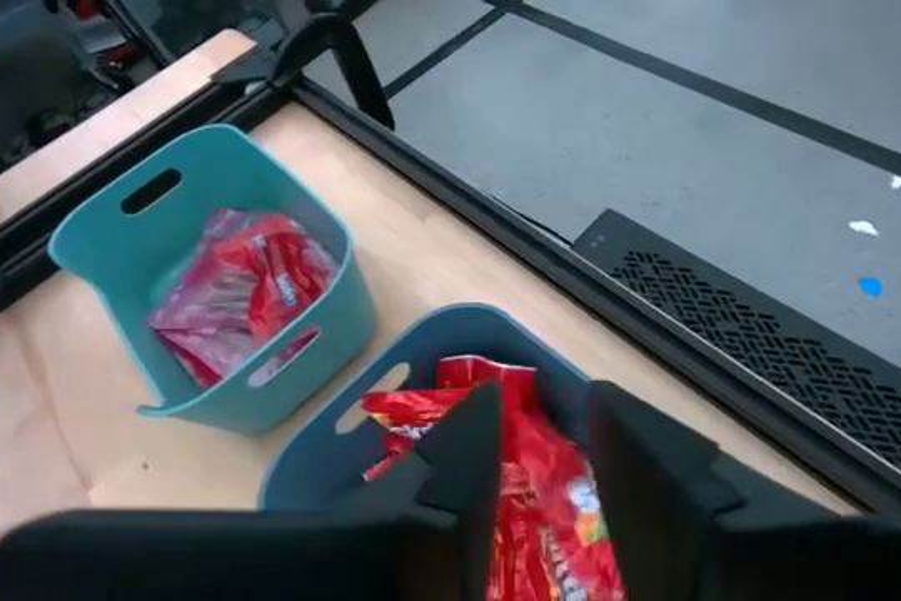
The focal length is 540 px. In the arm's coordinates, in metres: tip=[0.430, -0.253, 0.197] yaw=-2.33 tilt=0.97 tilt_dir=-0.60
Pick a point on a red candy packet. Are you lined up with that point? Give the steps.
Red candy packet: pixel (534, 484)
Going straight down, the gripper lands at: (606, 554)
Error right in the image ≈ -0.023 m
Error up in the image ≈ 0.017 m
Image right, in the arm's axes = (cos(yaw), sin(yaw)) = (cos(-2.33), sin(-2.33)) = (-0.688, -0.725)
Image up, in the arm's axes = (-sin(yaw), cos(yaw)) = (0.725, -0.688)
Move = error right * image right + error up * image up = -0.023 * (-0.688, -0.725) + 0.017 * (0.725, -0.688) = (0.028, 0.005) m
Target = tip + move = (0.430, -0.253) + (0.028, 0.005) = (0.458, -0.248) m
Length of the move = sqrt(0.028^2 + 0.005^2) = 0.028 m
Lined up (within 0.02 m)? 0.028 >= 0.02, so no
